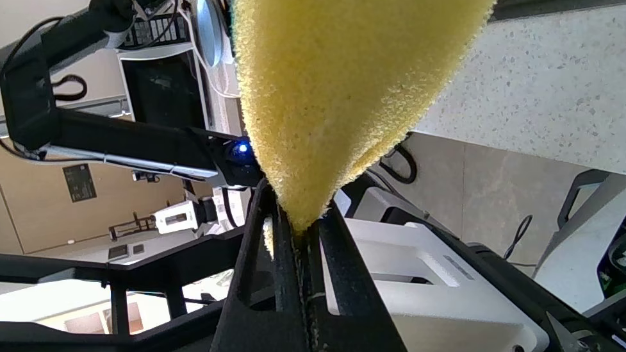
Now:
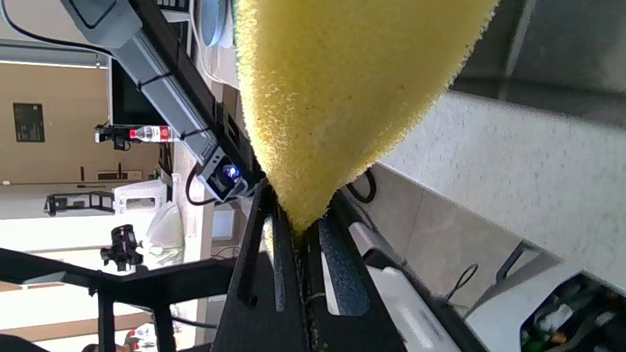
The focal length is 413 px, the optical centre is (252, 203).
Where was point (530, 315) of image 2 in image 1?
[603, 254]
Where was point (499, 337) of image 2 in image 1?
[576, 286]
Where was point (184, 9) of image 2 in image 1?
[186, 39]
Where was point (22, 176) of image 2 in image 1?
[84, 232]
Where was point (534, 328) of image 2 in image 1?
[613, 268]
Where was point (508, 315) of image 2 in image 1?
[580, 260]
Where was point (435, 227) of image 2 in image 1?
[486, 190]
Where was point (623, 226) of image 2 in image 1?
[599, 104]
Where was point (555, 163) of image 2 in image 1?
[523, 65]
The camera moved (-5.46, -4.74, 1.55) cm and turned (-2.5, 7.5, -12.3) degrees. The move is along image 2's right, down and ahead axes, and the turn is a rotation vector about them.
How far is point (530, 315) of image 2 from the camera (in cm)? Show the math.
In image 1: (603, 254)
Lens distortion: too large to triangulate
Depth by eye ≈ 100.4 cm
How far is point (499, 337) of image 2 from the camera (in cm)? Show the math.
In image 1: (576, 286)
Lens distortion: too large to triangulate
Depth by eye ≈ 107.9 cm
